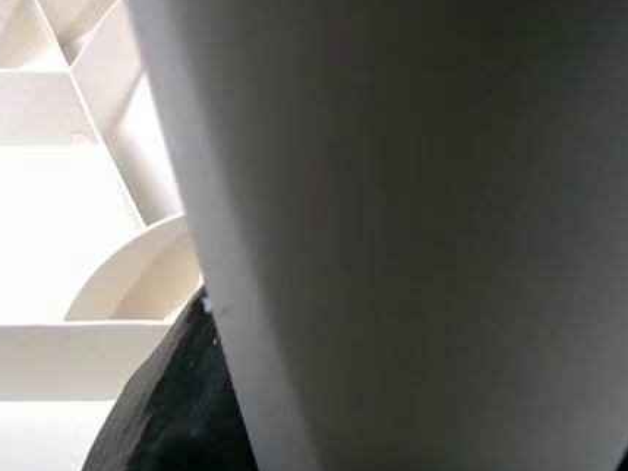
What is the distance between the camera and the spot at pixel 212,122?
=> It's 5.1 cm away.
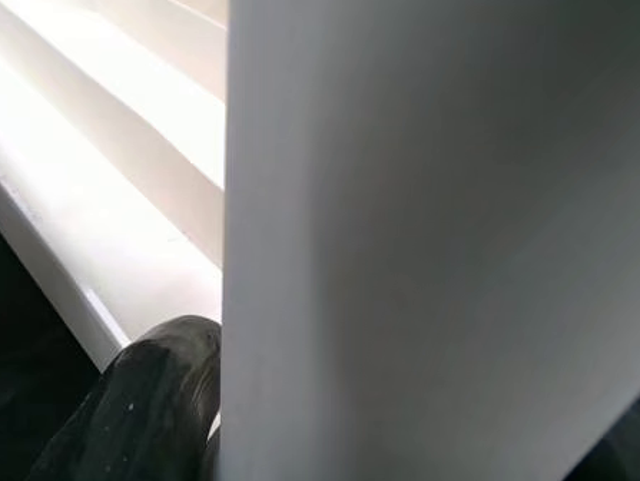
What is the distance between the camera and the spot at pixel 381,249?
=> It's 5.6 cm away.
